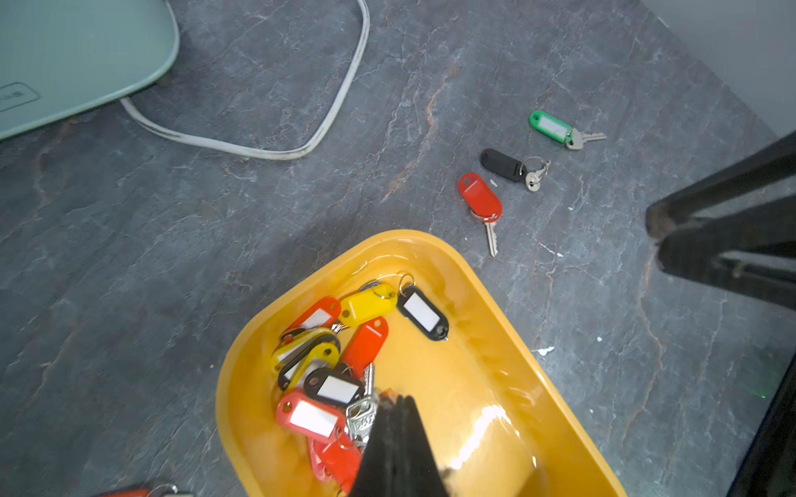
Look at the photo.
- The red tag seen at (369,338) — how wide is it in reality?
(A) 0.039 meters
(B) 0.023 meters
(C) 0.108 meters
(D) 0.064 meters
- B
